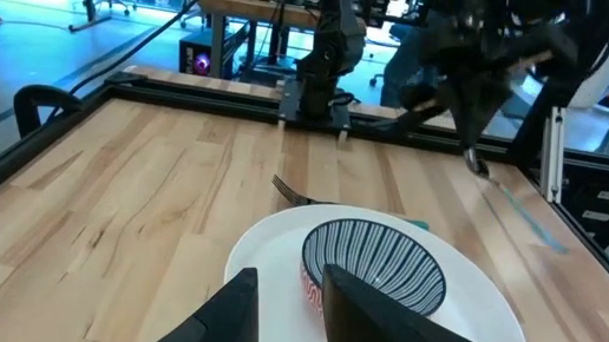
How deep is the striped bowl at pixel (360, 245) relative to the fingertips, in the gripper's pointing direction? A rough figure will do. 0.24 m.
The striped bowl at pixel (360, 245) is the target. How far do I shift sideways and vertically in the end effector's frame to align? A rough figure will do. 0.09 m to the right, 0.10 m down.
